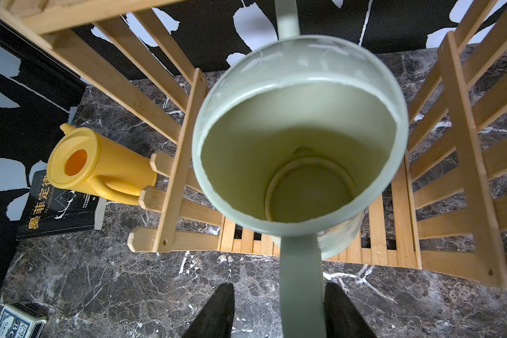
Measured left/right from the fingertips, the yellow can @ (93,166) sits 26.9cm to the left.
Moving straight along its axis, the tool tip reaches the level of the yellow can @ (93,166) after 19.8cm.
